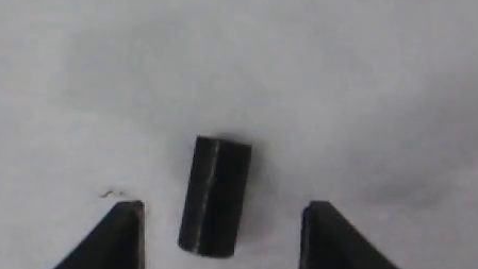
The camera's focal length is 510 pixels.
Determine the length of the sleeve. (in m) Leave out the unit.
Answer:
0.036
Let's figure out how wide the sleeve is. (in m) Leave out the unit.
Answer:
0.018
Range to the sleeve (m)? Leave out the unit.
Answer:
0.158
